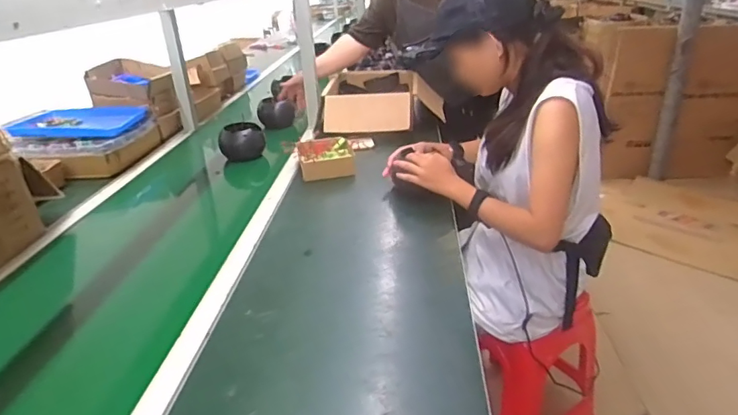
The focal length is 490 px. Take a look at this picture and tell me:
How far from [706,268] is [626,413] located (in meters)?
0.929

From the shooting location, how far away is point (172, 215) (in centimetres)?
167.5

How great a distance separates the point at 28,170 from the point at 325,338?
30.58 inches

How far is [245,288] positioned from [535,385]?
0.737 m

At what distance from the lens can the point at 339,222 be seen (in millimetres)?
1070

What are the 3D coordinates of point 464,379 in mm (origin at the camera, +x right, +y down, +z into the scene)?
(125, 225, 647)

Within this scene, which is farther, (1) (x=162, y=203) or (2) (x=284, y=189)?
(1) (x=162, y=203)

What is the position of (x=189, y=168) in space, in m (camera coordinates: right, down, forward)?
(-0.640, -0.138, 1.763)

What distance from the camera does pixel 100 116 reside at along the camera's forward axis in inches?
61.59

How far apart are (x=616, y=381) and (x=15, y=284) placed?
1.660 m

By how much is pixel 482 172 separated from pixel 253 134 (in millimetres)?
696

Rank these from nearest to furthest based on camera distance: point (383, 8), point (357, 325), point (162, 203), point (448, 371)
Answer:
point (448, 371), point (357, 325), point (162, 203), point (383, 8)

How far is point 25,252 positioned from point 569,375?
56.25 inches

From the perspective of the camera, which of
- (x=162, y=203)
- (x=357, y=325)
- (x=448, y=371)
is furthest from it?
(x=162, y=203)

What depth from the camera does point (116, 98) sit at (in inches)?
61.93

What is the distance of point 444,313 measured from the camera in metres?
0.756

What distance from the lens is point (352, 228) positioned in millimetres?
1043

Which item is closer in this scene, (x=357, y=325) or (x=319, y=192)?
(x=357, y=325)

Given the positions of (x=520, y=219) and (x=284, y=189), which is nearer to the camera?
(x=520, y=219)

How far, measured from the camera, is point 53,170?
129.8 cm

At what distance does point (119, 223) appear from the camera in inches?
54.25

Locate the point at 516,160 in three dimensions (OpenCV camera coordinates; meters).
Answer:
(0.300, -0.095, 1.002)

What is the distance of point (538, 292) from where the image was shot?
3.560 feet
